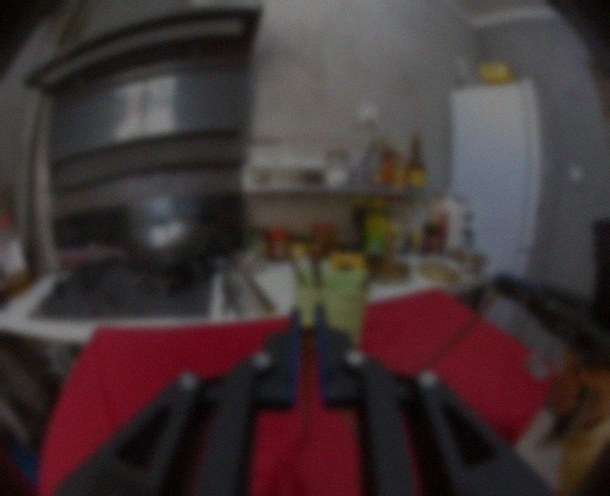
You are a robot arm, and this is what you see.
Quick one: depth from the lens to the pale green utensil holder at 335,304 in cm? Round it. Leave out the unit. 42
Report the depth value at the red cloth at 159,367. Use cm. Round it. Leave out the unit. 34
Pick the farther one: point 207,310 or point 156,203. point 156,203
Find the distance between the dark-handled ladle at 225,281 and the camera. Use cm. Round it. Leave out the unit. 70
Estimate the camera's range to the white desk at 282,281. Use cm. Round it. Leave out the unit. 73
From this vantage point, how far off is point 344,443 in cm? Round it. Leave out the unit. 24
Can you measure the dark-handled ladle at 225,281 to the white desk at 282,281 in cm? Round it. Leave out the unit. 18
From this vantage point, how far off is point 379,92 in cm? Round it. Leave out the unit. 83
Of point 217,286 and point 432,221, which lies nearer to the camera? point 217,286
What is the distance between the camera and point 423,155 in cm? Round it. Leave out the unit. 99
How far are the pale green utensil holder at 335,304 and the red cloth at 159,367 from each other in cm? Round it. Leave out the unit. 35
